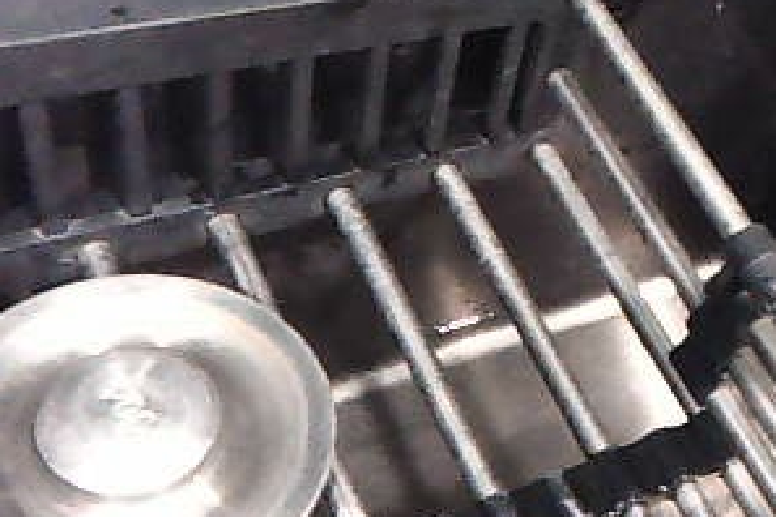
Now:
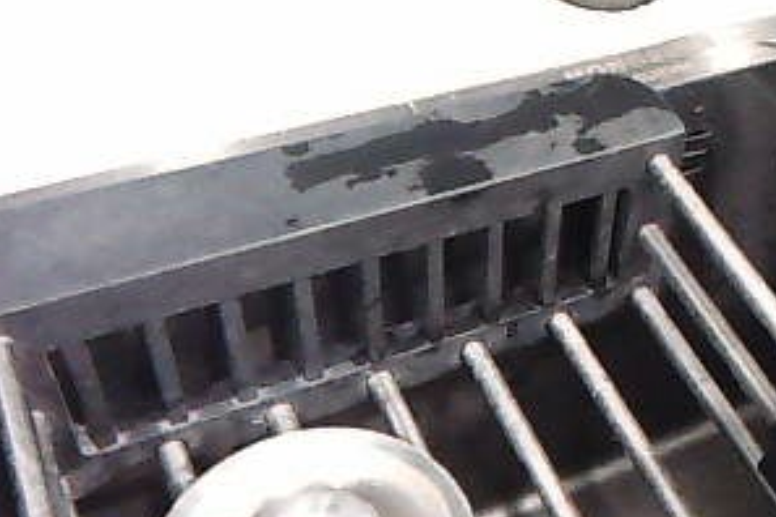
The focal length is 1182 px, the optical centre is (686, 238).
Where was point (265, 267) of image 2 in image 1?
[81, 67]
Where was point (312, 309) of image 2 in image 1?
[140, 126]
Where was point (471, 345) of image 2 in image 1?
[338, 192]
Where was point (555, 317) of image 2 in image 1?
[441, 167]
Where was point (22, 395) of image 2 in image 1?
out of view
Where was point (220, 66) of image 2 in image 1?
out of view
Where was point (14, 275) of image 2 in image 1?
out of view
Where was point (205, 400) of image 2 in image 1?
out of view
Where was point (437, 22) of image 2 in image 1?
out of view
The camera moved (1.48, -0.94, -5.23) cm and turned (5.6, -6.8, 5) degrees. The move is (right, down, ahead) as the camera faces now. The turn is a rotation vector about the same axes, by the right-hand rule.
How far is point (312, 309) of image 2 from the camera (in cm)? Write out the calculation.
Match in image 1: (140, 126)
Lens distortion: small
Corrected for the turn = (140, 126) rotated by (-5.6, 6.8, -5) degrees = (301, 284)
Parallax in y = 284 - 309 = -25 px
Pixels from centre = 284 - 238 = 46 px
Depth = (focal length * move down - pixels from centre * move ahead) / parallax = (1182 * (-0.94) - 46 * (-5.23)) / (-25) = (-1111.08 - (-240.58)) / (-25) = -870.5 / (-25) = 34.8 cm
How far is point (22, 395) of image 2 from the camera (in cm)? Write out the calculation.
Match in image 1: out of view, so can't triangulate
Depth ~ 28.9 cm
